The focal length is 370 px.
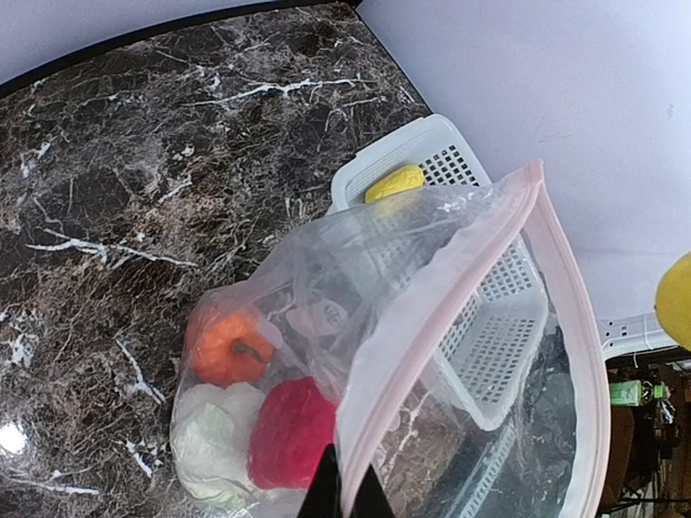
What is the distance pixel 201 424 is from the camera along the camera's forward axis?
246mm

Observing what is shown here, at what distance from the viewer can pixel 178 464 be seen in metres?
0.24

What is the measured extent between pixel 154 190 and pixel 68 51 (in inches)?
8.89

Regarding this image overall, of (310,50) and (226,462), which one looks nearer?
(226,462)

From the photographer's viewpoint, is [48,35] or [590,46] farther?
[590,46]

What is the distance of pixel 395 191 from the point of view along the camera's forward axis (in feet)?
1.50

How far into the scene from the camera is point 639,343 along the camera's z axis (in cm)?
40.7

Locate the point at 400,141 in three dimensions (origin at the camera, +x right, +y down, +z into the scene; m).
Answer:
(0.072, -0.133, 0.398)

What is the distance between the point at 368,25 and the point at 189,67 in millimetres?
453

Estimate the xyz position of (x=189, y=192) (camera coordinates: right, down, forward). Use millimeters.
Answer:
(-151, -70, 358)

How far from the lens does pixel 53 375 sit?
24.6 cm

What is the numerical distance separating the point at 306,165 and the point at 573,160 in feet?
1.63

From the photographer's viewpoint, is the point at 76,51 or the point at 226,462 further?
the point at 76,51

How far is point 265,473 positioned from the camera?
0.23 meters

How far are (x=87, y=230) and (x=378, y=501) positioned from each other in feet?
1.11

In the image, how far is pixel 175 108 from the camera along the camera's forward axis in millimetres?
367

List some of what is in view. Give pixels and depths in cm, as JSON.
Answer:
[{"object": "red pepper", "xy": [289, 433], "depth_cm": 23.7}]

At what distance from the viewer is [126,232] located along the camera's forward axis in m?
0.31
